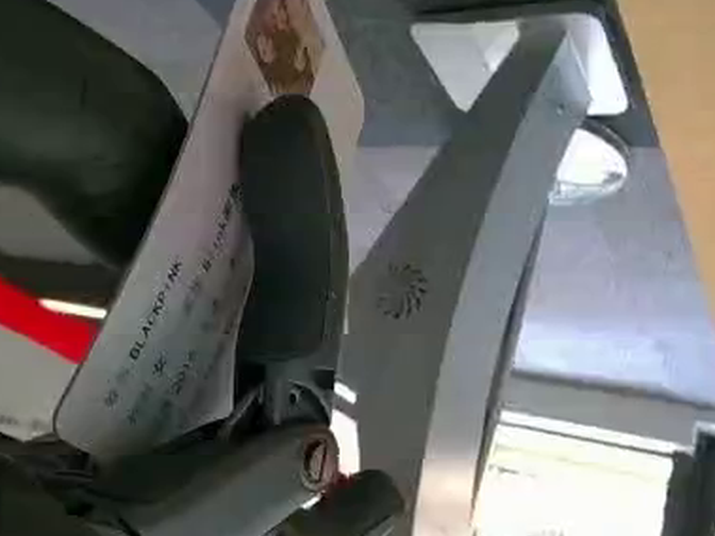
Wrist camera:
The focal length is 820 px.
Please tell me the depth of the spot at pixel (553, 452) as seen from the camera. Reply in plain English.
=> 348cm or so.
How far does the spot at pixel (695, 484) lie from the point of view of this shot? Reply in plain English.
=> Approximately 327cm.
Okay, how far behind the spot at pixel (406, 133) does the spot at pixel (631, 423) sit? Reply in plain English.
=> Around 141cm, I think.
So which is further, the spot at pixel (700, 469) or the spot at pixel (444, 455)? Reply in plain English.
=> The spot at pixel (700, 469) is more distant.
Where along the depth axis is the spot at pixel (670, 248), counting from the camera? Reply in plain English.
=> 206cm or so.
